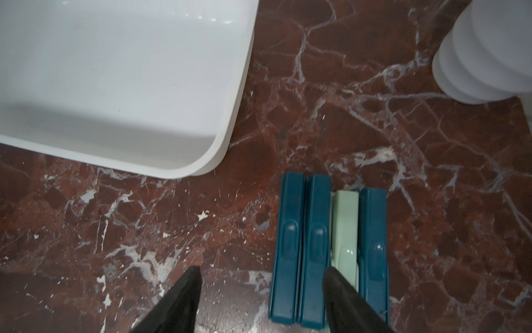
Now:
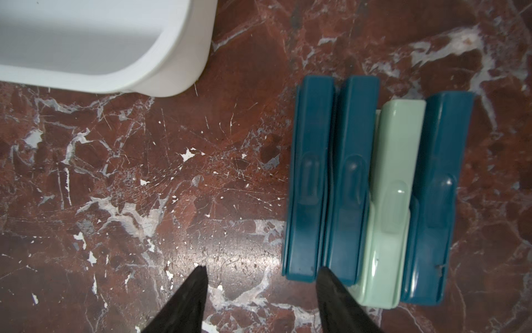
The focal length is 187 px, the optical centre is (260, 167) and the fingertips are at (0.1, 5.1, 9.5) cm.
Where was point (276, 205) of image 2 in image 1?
[266, 259]
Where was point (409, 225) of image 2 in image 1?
[359, 277]
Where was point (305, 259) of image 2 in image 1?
[285, 303]
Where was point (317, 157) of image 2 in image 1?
[294, 223]
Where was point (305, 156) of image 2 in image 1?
[286, 223]
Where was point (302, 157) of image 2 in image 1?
[284, 223]
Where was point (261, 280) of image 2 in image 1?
[251, 327]
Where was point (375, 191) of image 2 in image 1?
[334, 250]
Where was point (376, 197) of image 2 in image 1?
[334, 255]
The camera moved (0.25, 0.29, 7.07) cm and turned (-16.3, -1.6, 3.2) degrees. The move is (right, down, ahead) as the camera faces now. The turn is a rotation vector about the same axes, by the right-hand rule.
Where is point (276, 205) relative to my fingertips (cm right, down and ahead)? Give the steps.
Match in image 1: (266, 259)
Lens distortion: small
Corrected for the turn = (266, 259) rotated by (16.3, 1.6, -3.2) degrees = (274, 199)
Shift in y = 199 − 205 = -6 px, too small to triangulate
Depth ≈ 16.7 cm
Right of the camera ≈ 1.4 cm
Down from the camera ≈ 3.2 cm
Offset = (right, down, depth) − fingertips = (1.4, 3.2, 16.7) − (0.1, 5.1, 9.5) = (1.3, -1.9, 7.2) cm
If I closed now, would that point be between the fingertips? no
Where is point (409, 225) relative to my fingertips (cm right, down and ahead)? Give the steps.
Match in image 1: (359, 277)
Lens distortion: small
Corrected for the turn = (359, 277) rotated by (16.3, 1.6, -3.2) degrees = (359, 210)
Shift in x = 359 − 409 = -50 px
Pixels from centre = 359 − 260 = 99 px
Depth = (focal length × move right − pixels from centre × move ahead) ÷ shift = (187 × 0.25 − 99 × 7.07) ÷ (-50) = (46.75 − 699.93) ÷ (-50) = -653.18 ÷ (-50) = 13.1 cm
Right of the camera ≈ 10.5 cm
Down from the camera ≈ 3.8 cm
Offset = (right, down, depth) − fingertips = (10.5, 3.8, 13.1) − (0.1, 5.1, 9.5) = (10.4, -1.3, 3.6) cm
If I closed now, would that point be between the fingertips? no
